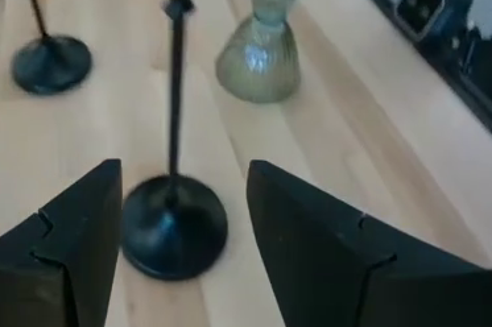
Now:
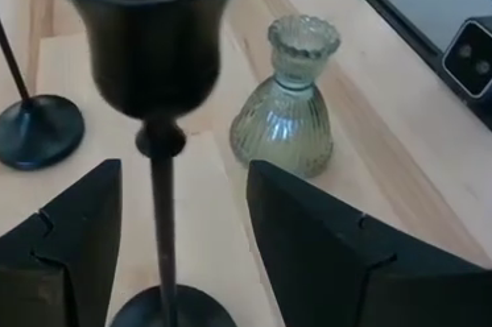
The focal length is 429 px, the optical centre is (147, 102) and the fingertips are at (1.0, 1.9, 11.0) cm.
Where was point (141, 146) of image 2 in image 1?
[169, 12]
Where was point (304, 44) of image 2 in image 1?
out of view
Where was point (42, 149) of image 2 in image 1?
[56, 78]
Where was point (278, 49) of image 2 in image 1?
out of view
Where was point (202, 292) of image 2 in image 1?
[197, 181]
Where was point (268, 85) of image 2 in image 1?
[247, 24]
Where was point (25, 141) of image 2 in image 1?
[42, 70]
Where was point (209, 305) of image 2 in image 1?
[201, 188]
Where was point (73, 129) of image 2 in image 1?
[81, 64]
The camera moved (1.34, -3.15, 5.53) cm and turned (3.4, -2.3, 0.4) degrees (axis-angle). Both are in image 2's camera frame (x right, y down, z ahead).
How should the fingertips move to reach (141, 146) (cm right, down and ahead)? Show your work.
Match in image 1: (169, 12)
Lens distortion: small
Corrected for the turn = (169, 12) rotated by (-3.4, 2.3, -0.4) degrees = (185, 38)
Disparity in y = 38 - 146 = -108 px
Pixels from centre = 38 - 102 = -64 px
Depth = (focal length * move down - pixels from centre * move ahead) / disparity = (429 * (-3.15) - (-64) * 5.53) / (-108) = (-1351.35 - (-353.92)) / (-108) = -997.43 / (-108) = 9.2 cm
Right of the camera = (x - centre x) * depth / focal length = (141 - 147) * 9.2 / 429 = -0.1 cm
Down from the camera = (y - centre y) * depth / focal length = (146 - 102) * 9.2 / 429 = 0.9 cm
Offset = (right, down, depth) - fingertips = (-0.1, 0.9, 9.2) - (1.0, 1.9, 11.0) = (-1.1, -1.0, -1.8) cm
If I closed now, would that point be between the fingertips? maybe
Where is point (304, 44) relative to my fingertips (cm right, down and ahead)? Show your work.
Match in image 1: out of view, so can't triangulate
Depth by eye: about 22.7 cm
Right of the camera = (x - centre x) * depth / focal length = (304 - 147) * 22.7 / 429 = 8.3 cm
Down from the camera = (y - centre y) * depth / focal length = (44 - 102) * 22.7 / 429 = -3.1 cm
Offset = (right, down, depth) - fingertips = (8.3, -3.1, 22.7) - (1.0, 1.9, 11.0) = (7.3, -5.0, 11.7) cm
If I closed now, would that point be between the fingertips? no
